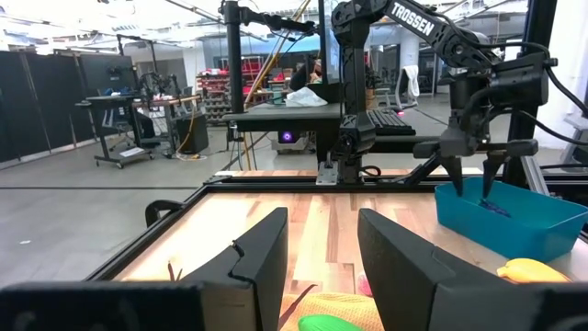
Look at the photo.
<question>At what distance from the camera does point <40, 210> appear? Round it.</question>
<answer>Somewhere near 261 cm.</answer>
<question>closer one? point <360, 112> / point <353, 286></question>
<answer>Closer: point <353, 286></answer>
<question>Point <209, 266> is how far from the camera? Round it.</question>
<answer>6 cm or so.</answer>
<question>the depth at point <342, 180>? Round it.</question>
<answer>Somewhere near 74 cm.</answer>
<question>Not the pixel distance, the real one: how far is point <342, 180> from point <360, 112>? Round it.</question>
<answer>Somewhere around 17 cm.</answer>
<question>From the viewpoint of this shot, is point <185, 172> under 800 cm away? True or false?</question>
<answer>true</answer>
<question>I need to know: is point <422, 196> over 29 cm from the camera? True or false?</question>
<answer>true</answer>
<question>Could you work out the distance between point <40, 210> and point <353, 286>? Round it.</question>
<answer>Approximately 323 cm.</answer>
